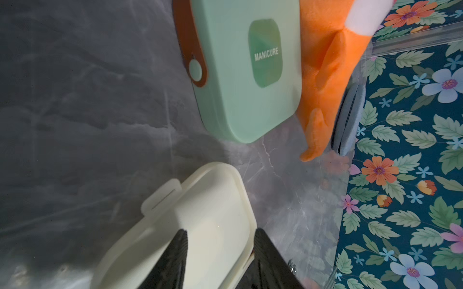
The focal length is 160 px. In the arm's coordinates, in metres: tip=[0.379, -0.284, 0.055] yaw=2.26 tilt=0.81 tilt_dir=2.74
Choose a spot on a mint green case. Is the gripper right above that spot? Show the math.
Mint green case: pixel (233, 82)
Where the gripper would land: (196, 215)
Error right in the picture ~ 0.015 m
Error up in the picture ~ 0.085 m
Picture right, in the arm's axes = (cos(yaw), sin(yaw)) = (cos(2.26), sin(2.26)) = (-0.636, 0.772)
Picture up, in the arm's axes = (-sin(yaw), cos(yaw)) = (-0.772, -0.636)
Move = error right * picture right + error up * picture up = 0.015 * (-0.636, 0.772) + 0.085 * (-0.772, -0.636) = (-0.075, -0.042) m
New position = tip + move = (0.379, -0.284) + (-0.075, -0.042) = (0.304, -0.326) m
Length of the move = sqrt((-0.075)**2 + (-0.042)**2) = 0.086 m
Lined up (within 0.02 m)? 0.086 >= 0.02, so no
